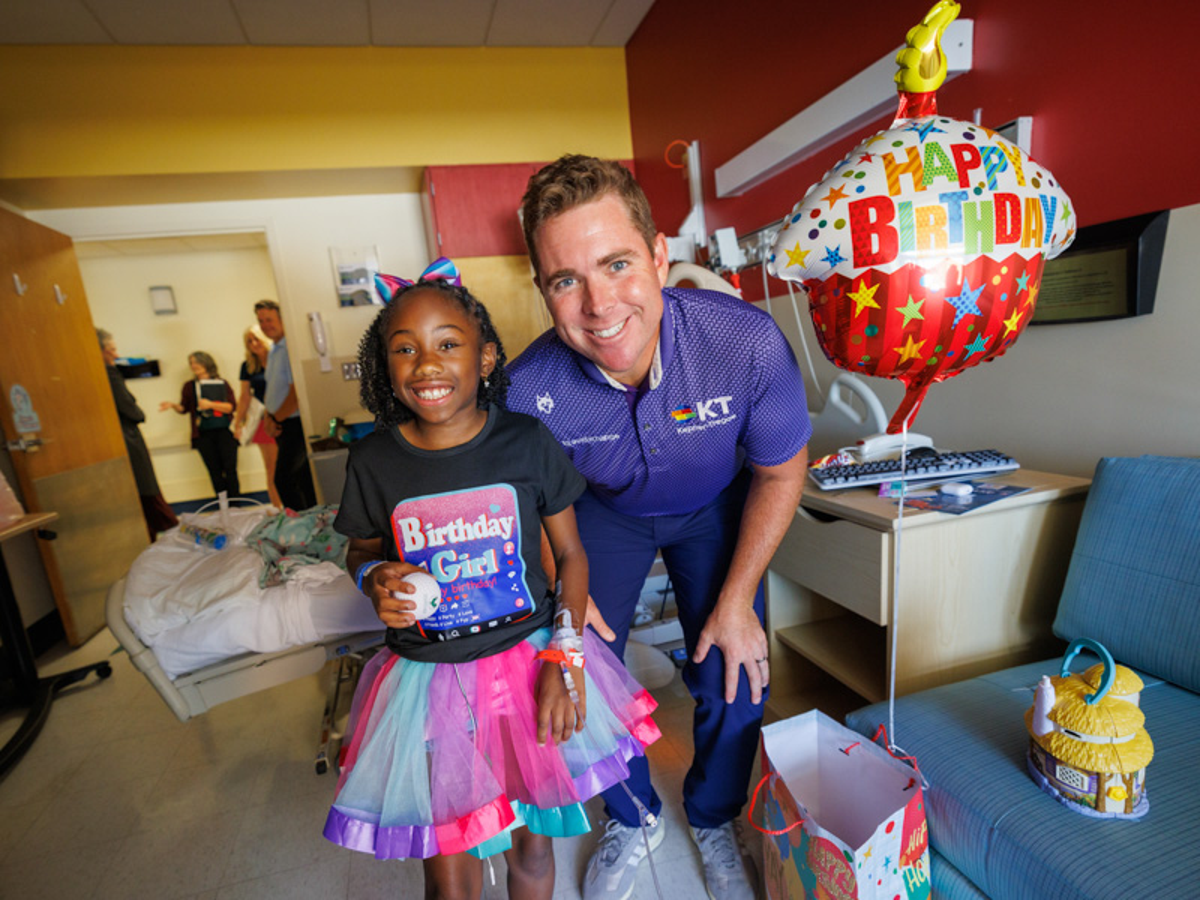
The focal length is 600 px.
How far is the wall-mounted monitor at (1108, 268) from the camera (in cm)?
121.2
